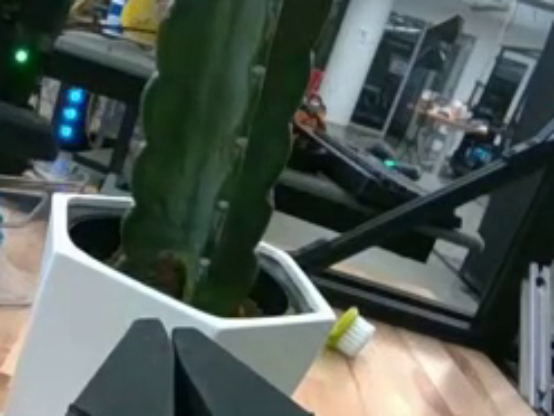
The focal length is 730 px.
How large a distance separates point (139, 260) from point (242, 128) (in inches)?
2.83

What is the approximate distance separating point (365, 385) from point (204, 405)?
573mm

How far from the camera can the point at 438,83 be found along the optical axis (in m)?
4.550

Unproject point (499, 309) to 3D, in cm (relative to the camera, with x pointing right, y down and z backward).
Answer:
(22.6, 10.8, -83.0)

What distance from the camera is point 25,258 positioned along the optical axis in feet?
1.750

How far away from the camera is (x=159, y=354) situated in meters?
0.091

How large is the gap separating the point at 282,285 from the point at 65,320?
10.2 cm

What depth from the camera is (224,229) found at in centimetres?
30.2

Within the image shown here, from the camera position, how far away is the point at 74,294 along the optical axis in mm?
266

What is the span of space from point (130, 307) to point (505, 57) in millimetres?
4607

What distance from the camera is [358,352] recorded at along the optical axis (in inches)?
27.08

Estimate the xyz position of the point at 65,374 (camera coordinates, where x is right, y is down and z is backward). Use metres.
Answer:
(-0.081, 0.065, -0.269)

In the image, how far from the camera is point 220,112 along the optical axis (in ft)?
0.962

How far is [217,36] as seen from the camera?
11.32 inches

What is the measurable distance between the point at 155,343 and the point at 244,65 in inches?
8.09

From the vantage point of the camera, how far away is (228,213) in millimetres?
300

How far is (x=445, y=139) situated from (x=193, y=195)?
165.36 inches

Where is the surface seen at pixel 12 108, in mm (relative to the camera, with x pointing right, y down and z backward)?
(-186, -71, -487)
